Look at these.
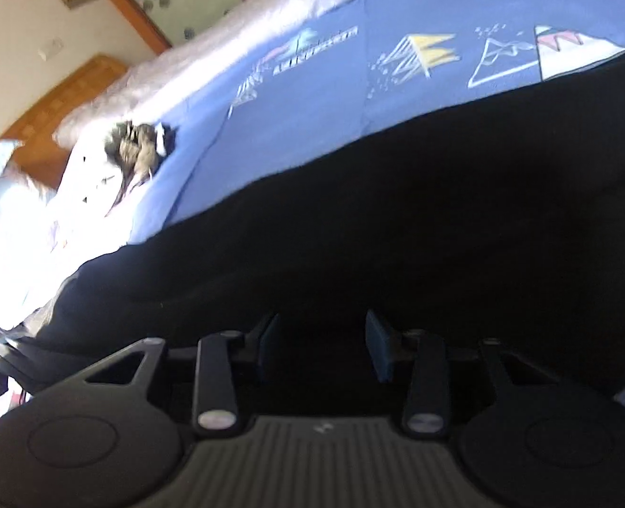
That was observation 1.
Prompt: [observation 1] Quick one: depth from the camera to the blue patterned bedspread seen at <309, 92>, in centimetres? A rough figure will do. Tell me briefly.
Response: Maybe 38 cm.

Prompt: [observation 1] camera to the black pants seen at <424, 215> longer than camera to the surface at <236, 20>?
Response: No

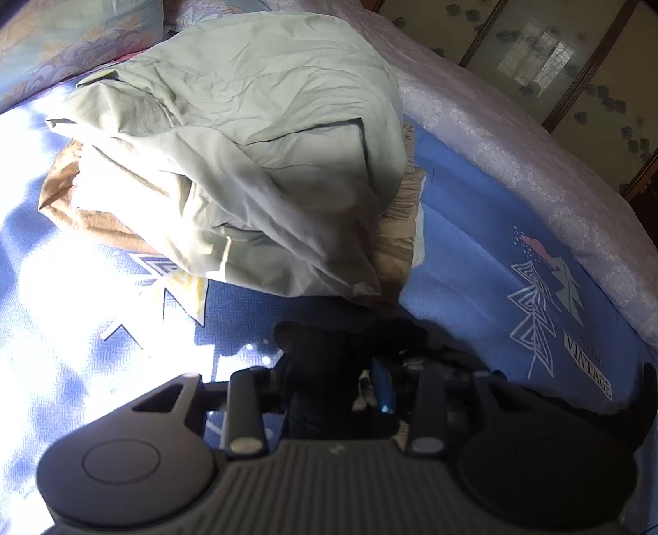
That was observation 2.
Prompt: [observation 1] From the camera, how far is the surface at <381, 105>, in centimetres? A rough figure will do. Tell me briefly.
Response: Roughly 28 cm.

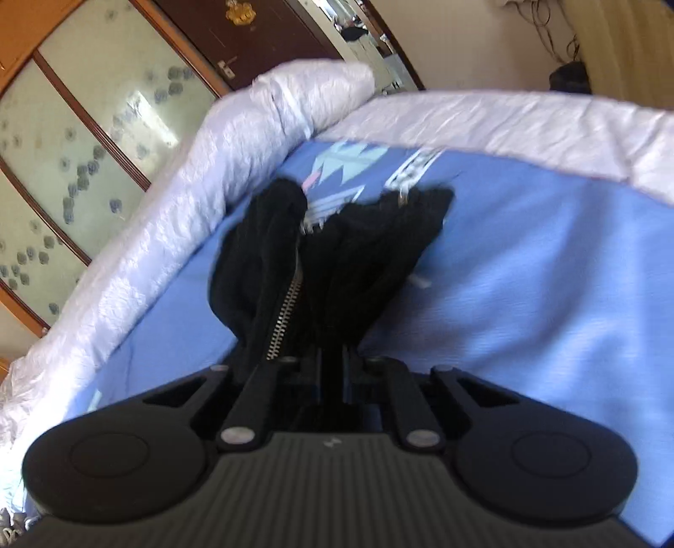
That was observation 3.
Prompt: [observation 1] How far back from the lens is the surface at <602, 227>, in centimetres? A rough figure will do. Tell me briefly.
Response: About 11 cm from the camera.

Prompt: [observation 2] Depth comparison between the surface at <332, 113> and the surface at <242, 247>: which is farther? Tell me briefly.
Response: The surface at <242, 247>, I'd say.

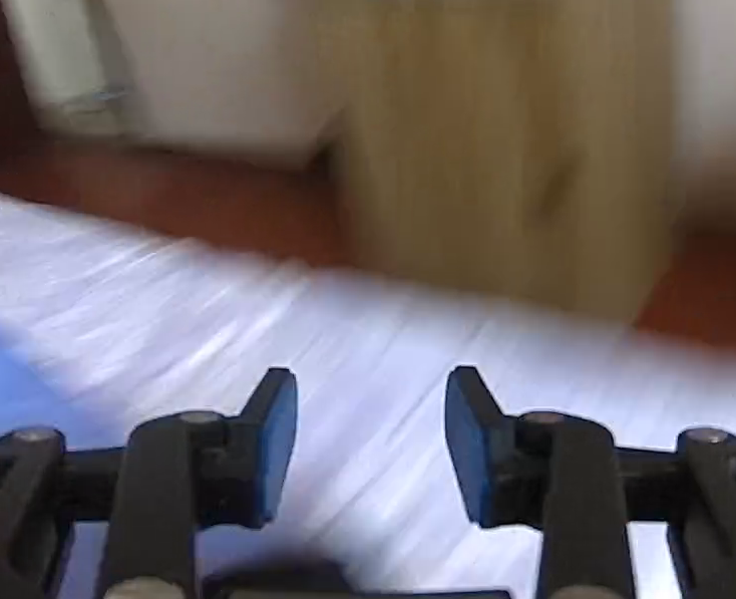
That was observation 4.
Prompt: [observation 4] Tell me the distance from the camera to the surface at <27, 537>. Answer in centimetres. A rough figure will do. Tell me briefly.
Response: Around 7 cm.

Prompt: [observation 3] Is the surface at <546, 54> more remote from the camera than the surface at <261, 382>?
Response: Yes

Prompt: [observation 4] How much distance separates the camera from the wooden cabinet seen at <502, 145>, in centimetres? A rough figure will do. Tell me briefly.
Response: Around 85 cm.

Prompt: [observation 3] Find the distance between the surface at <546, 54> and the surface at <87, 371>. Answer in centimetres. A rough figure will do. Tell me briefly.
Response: Straight line: 165 cm.

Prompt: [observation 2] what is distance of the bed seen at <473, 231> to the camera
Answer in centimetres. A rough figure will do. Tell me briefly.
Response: That's 35 cm.

